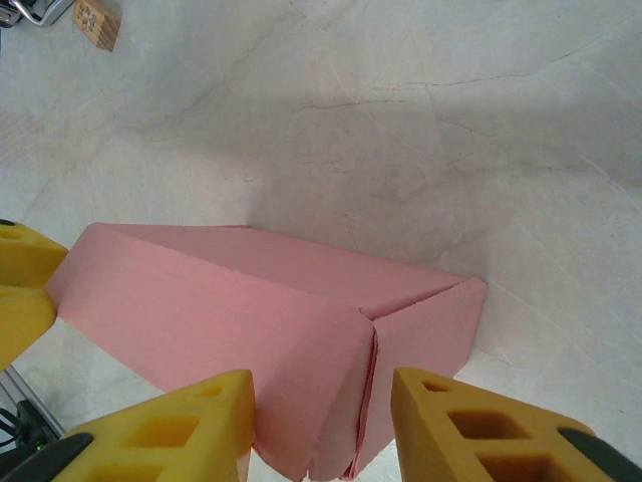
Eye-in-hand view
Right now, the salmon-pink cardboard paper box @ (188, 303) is 6 cm from the gripper tips.
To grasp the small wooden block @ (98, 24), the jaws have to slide left.
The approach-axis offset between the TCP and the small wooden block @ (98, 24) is 32 cm.
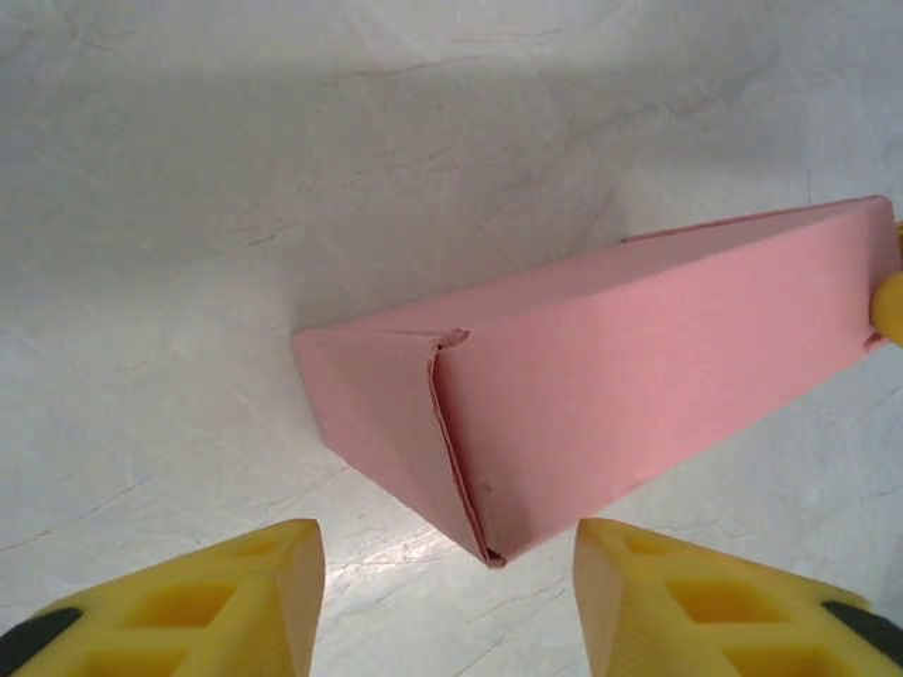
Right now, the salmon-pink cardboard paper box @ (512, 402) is 3 cm from the gripper tips.
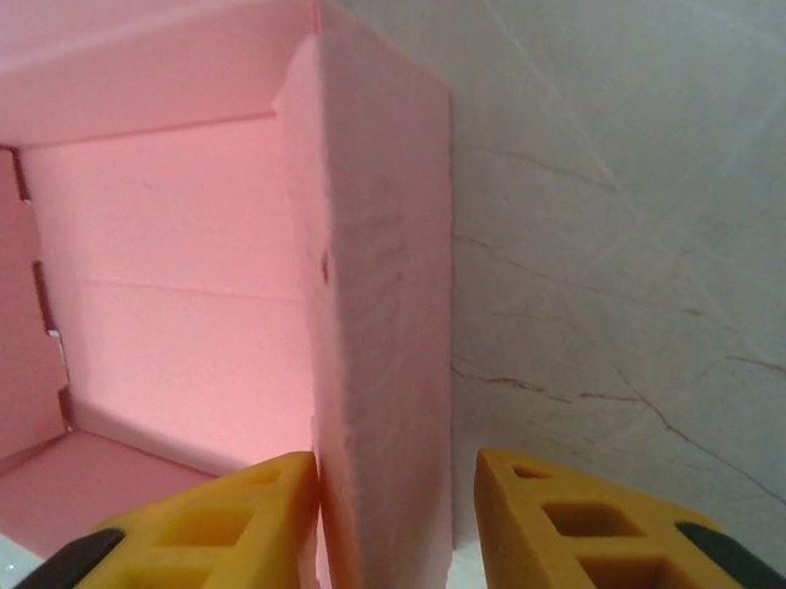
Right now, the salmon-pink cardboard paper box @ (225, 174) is 8 cm from the gripper tips.
